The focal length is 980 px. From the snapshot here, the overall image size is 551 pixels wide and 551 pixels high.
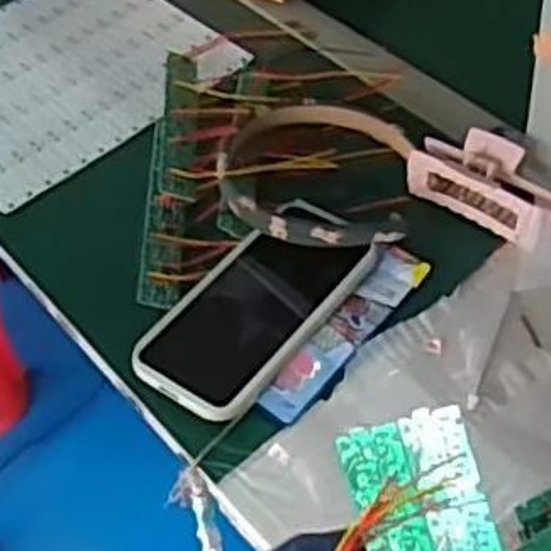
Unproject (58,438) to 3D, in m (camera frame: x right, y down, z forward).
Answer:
(-0.300, 0.225, 1.384)

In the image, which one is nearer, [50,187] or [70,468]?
[50,187]

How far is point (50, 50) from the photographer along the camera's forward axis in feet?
2.741

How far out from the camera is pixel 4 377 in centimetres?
145.4

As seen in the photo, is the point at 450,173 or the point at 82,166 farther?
the point at 82,166

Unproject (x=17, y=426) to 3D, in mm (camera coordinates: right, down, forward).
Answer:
(-369, 216, 1434)

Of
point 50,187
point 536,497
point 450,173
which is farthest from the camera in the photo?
point 50,187

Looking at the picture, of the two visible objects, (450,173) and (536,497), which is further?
(450,173)

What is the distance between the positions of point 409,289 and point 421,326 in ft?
0.112

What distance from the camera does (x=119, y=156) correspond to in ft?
2.481

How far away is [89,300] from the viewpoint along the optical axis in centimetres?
73.3

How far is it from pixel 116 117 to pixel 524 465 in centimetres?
42.0

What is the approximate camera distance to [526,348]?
1.930 ft

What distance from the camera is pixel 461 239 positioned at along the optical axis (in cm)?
65.0

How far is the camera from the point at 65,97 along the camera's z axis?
790mm

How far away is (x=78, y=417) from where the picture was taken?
139.8cm

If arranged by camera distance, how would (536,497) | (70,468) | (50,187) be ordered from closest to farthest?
1. (536,497)
2. (50,187)
3. (70,468)

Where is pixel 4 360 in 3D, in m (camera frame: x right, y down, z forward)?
(-0.397, 0.123, 1.461)

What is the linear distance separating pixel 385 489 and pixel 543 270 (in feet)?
0.951

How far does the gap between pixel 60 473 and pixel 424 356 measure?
2.871ft

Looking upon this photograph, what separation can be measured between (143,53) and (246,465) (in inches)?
15.80

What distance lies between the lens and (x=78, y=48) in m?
0.831
